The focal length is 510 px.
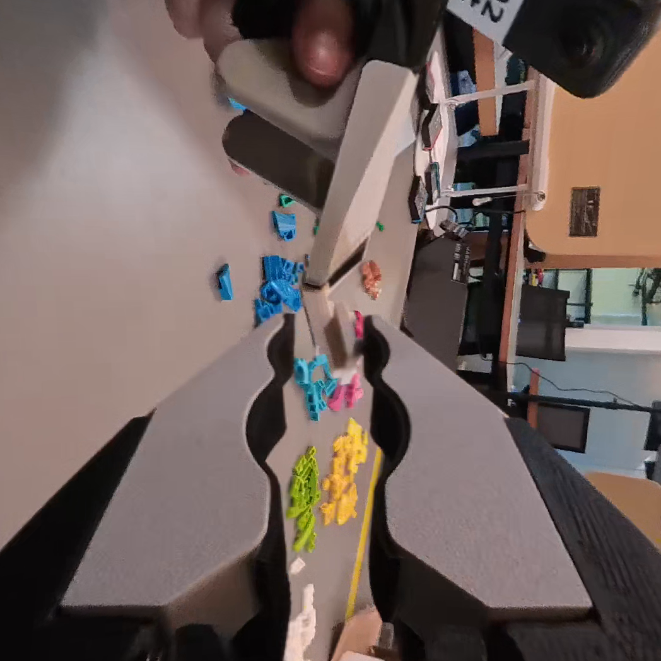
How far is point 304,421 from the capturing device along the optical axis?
417 millimetres

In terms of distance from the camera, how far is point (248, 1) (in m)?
0.159

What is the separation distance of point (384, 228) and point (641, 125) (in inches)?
16.73

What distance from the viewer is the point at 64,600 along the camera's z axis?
6.2cm

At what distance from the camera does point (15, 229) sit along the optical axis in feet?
0.605

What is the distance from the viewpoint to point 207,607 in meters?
0.064

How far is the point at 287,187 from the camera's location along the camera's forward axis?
0.181m

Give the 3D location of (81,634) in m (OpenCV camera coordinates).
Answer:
(-0.030, 0.037, 0.059)

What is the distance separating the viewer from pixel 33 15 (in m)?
0.191

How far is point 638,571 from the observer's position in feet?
0.216

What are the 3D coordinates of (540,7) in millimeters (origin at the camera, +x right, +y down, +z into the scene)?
(83, -126, 211)

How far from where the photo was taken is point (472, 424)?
0.305ft

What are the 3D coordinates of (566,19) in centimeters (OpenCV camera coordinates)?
(9.2, -12.0, 20.8)
